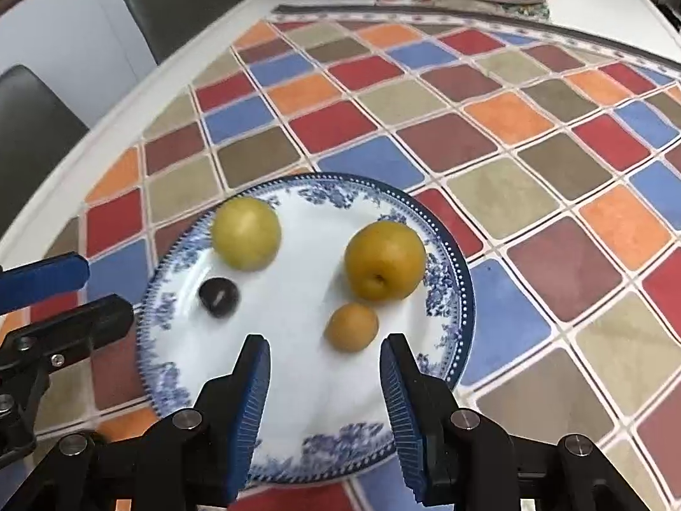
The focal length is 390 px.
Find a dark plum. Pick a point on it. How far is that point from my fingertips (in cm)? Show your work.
Where the fingertips would meet: at (328, 348), depth ≈ 12.9 cm
Dark plum: at (219, 295), depth ≈ 23.8 cm
Forward = object depth − fingertip depth = 23.8 − 12.9 = 10.9 cm
Right of the fingertips ≈ -6.7 cm
Down from the fingertips ≈ -0.2 cm
Straight-line distance = √(forward² + right² + down²) = √(10.9² + (-6.7)² + (-0.2)²) = 12.8 cm
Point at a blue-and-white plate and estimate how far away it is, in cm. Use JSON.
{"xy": [447, 286], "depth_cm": 22.7}
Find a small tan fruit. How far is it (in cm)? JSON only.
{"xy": [351, 325], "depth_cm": 21.3}
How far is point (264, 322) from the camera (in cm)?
24.5
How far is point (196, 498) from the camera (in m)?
0.063
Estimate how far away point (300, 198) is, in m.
0.296
